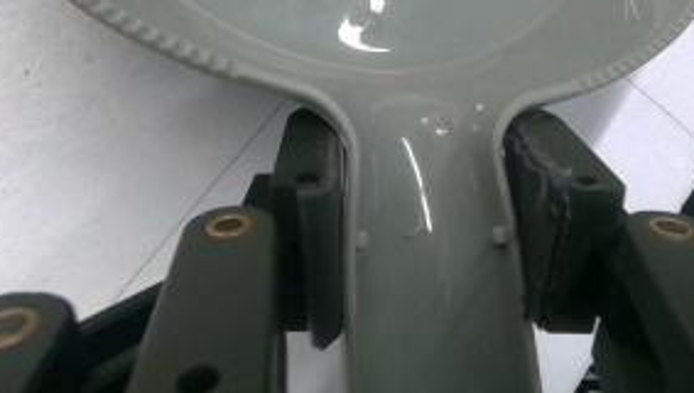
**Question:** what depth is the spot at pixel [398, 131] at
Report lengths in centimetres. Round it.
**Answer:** It's about 10 cm away.

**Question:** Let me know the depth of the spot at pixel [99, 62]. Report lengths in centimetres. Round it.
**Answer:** Roughly 13 cm.

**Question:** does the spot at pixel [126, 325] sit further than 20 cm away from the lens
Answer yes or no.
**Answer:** no

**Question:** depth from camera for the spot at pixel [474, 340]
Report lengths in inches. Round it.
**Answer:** It's about 3 in away.

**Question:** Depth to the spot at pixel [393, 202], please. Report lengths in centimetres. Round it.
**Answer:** Its depth is about 9 cm.

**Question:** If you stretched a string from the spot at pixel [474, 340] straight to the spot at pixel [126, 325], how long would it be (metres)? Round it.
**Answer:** They're about 0.05 m apart.

